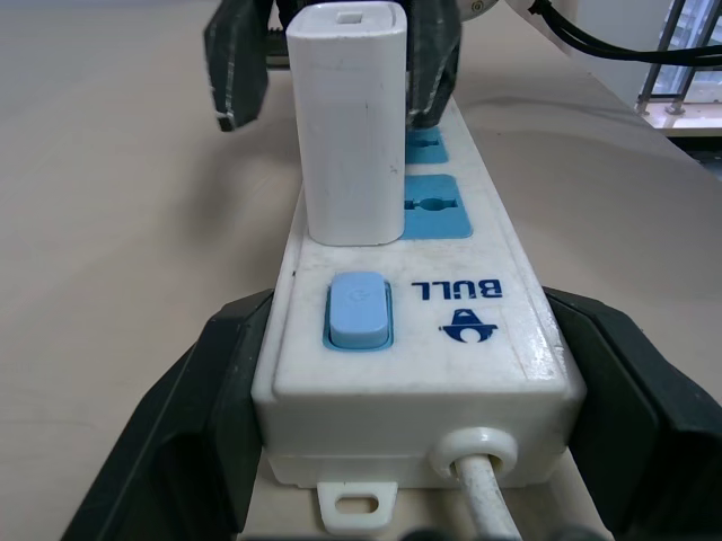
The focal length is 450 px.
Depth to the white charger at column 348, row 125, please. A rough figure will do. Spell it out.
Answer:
Eight centimetres
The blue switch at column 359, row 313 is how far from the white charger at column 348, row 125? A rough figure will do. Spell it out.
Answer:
Four centimetres
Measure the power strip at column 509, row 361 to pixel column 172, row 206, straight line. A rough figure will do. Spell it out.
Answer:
Sixteen centimetres
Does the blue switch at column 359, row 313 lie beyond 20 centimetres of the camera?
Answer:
No
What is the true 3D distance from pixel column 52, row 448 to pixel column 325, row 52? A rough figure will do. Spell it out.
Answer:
Eleven centimetres
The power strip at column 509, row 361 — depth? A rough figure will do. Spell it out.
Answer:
Eight centimetres
